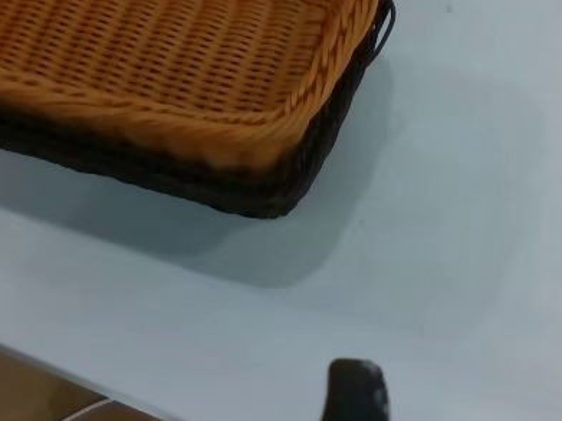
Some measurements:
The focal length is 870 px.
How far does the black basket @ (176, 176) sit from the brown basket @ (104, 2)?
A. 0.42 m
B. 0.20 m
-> B. 0.20 m
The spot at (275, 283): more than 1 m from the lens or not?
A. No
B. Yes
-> A. No
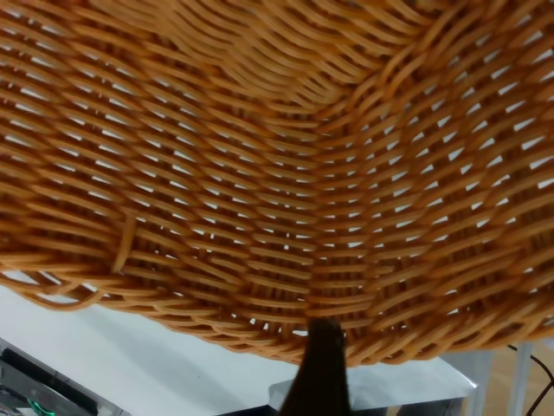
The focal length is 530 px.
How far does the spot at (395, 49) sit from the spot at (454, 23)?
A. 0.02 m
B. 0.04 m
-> A. 0.02 m
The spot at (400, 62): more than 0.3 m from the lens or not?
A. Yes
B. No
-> B. No
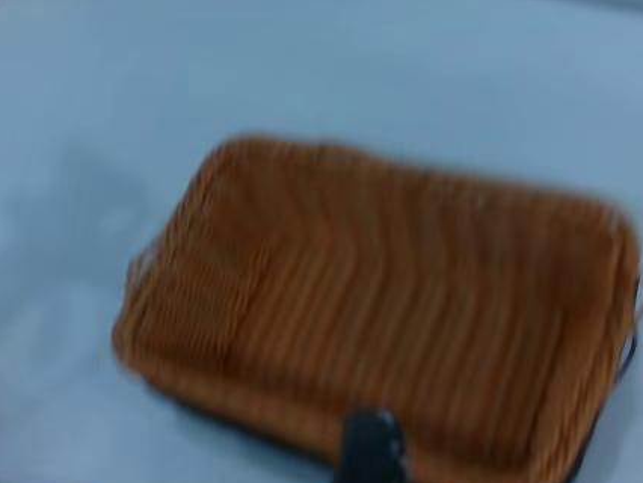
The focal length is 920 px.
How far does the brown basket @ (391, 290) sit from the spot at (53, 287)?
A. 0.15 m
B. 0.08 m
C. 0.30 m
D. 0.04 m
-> C. 0.30 m
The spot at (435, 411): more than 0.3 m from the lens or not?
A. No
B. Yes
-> B. Yes
